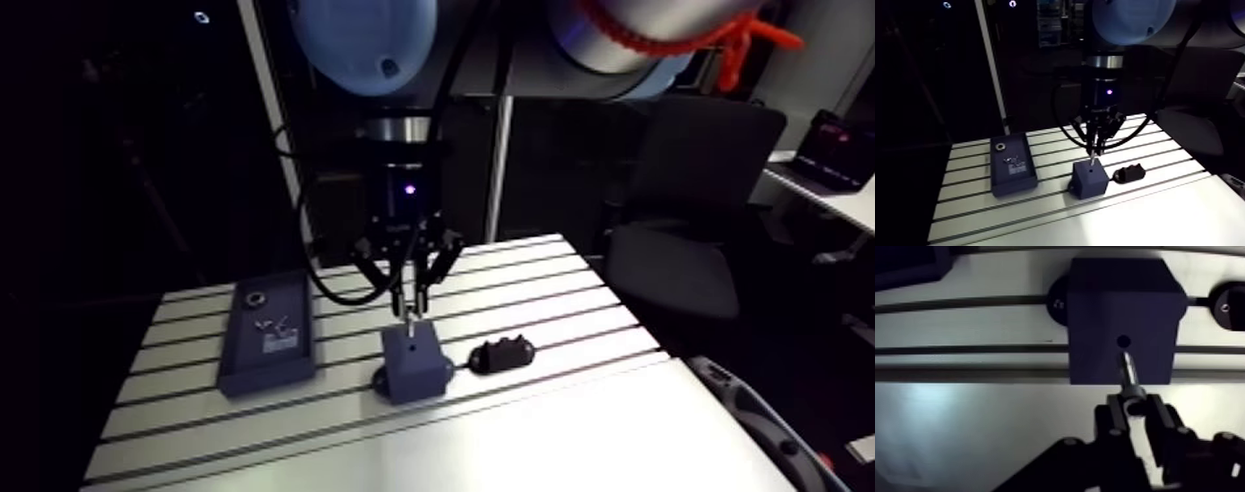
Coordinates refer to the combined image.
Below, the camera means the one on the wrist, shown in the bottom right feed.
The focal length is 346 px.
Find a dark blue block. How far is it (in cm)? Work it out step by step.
Pixel: (1123, 319)
Opposite edges: (1067, 320), (1178, 320)
Apparent size = 1178 - 1067 = 111 px
Real size ≈ 7.4 cm
Distance = focal length × real size / apparent size = 346 × 7.4 / 111 = 23.1 cm
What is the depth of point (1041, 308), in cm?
29.4
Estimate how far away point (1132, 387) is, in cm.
17.5
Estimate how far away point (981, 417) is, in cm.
36.2
